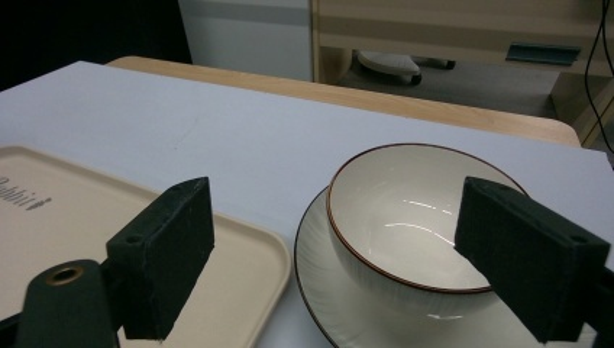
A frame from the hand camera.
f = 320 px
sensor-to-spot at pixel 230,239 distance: 246 mm
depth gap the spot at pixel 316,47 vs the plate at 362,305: 1230 mm
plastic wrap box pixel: No plastic wrap box in this image
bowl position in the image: 406,218
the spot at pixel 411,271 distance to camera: 208 mm
